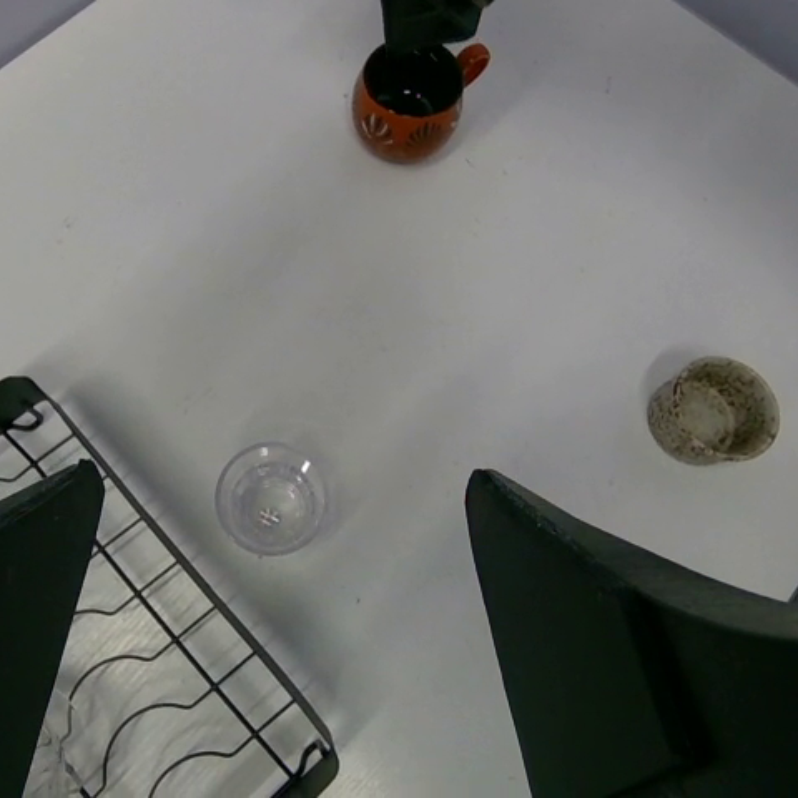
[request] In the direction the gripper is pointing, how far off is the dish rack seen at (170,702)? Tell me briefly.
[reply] 2.7 cm along the approach axis.
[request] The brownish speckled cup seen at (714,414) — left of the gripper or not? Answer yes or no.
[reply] No
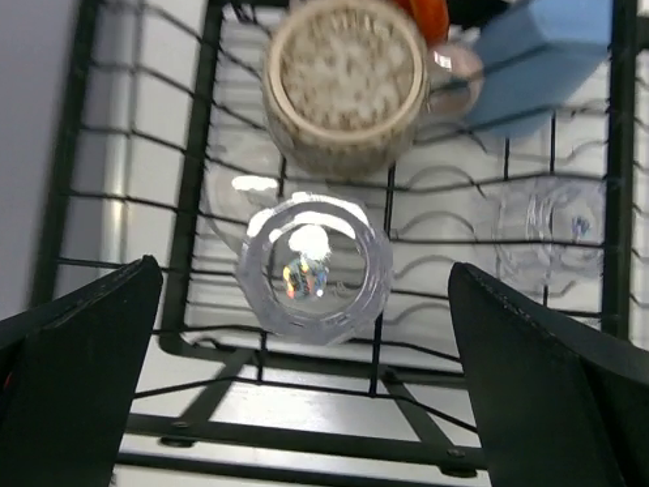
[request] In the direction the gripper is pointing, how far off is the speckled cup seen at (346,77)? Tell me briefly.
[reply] 8.1 cm along the approach axis.
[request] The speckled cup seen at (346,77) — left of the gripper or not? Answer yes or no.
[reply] No
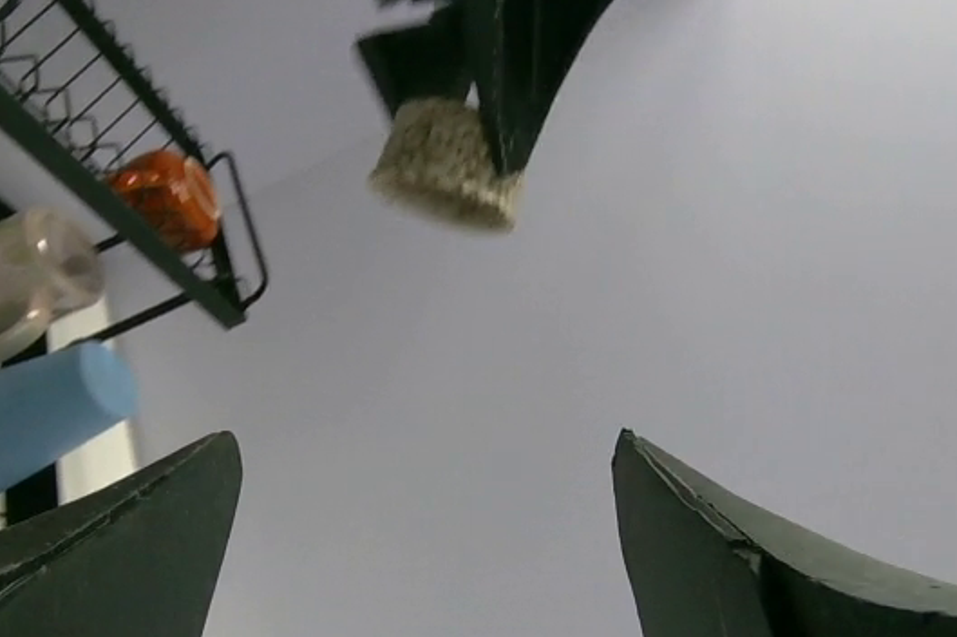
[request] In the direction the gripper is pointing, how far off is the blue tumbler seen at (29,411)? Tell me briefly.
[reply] 19.4 cm along the approach axis.
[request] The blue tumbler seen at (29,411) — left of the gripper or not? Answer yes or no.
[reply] Yes
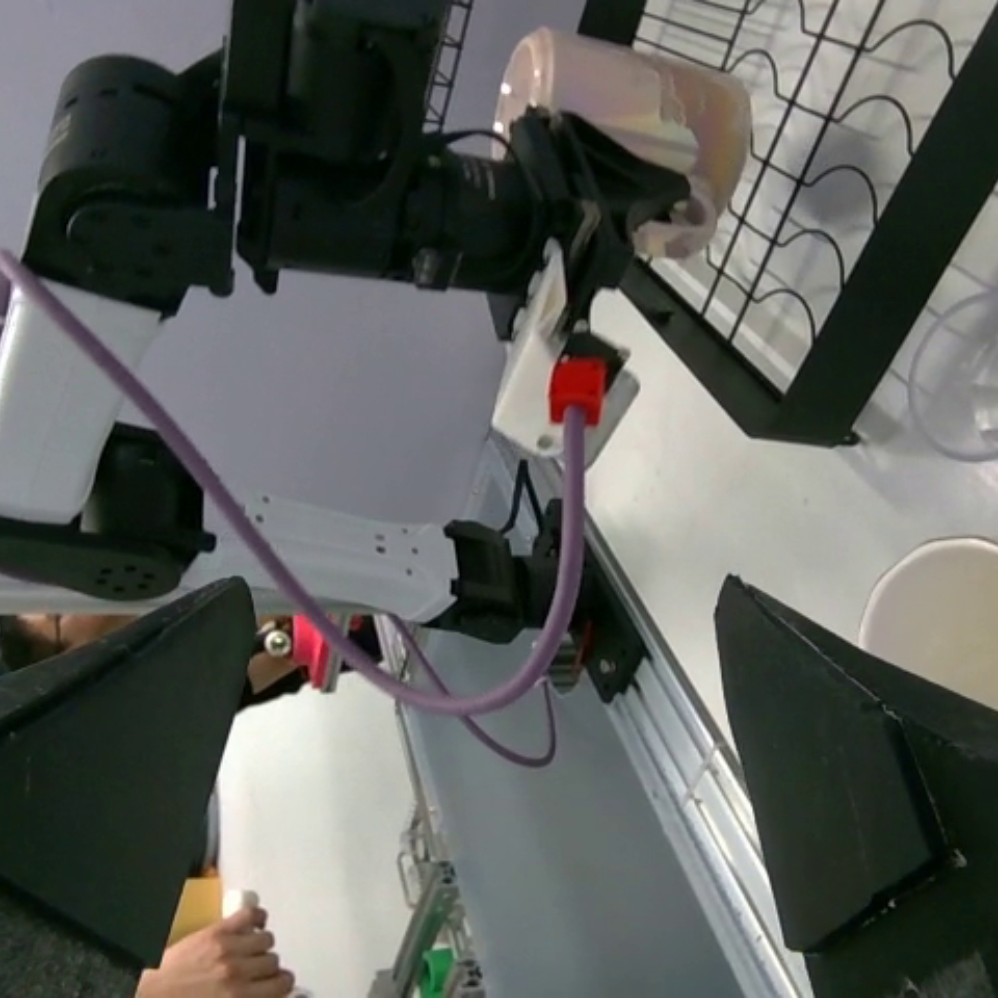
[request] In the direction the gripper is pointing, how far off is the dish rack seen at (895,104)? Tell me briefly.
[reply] 35.1 cm along the approach axis.
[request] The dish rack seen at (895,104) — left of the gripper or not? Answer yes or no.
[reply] No
